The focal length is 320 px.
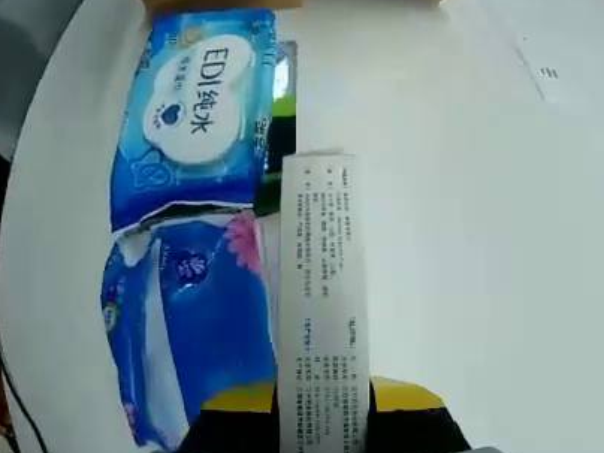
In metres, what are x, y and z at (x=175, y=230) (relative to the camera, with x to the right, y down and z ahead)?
(-0.063, 0.002, 0.149)

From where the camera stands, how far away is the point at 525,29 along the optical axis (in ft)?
0.822

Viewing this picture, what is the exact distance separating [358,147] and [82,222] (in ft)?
0.728

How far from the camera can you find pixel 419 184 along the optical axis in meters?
0.203

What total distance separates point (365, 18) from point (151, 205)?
25.1 centimetres

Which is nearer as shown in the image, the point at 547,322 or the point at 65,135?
the point at 547,322

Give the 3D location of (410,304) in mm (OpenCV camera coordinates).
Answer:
(67, 48, 183)

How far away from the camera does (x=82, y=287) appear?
19.7 centimetres

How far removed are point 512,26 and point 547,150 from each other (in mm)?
178

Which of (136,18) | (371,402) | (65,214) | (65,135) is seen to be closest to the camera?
(371,402)

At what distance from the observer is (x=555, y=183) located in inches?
7.83

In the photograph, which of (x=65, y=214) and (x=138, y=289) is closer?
(x=138, y=289)

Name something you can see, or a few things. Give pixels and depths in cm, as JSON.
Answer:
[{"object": "white carton", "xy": [323, 320], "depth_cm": 9.2}]

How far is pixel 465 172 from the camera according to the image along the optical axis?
0.204 m

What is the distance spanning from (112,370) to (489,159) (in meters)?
0.320

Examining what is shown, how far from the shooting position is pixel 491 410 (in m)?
0.159

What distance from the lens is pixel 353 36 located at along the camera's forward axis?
0.244 meters

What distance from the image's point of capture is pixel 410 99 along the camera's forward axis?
22.3 cm
